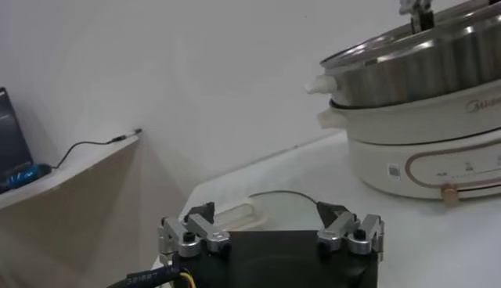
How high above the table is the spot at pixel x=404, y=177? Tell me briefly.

Its height is 4.9 centimeters.

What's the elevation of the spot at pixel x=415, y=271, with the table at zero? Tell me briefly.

Its height is 0.0 centimeters.

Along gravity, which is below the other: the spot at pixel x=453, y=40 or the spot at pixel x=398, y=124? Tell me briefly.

It's the spot at pixel x=398, y=124.

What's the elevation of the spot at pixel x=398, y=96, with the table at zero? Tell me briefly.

It's 16.0 centimeters up.

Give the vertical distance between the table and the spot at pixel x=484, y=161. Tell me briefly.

It's 6.5 centimeters up.

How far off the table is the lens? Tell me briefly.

The camera is at 25.1 centimeters.

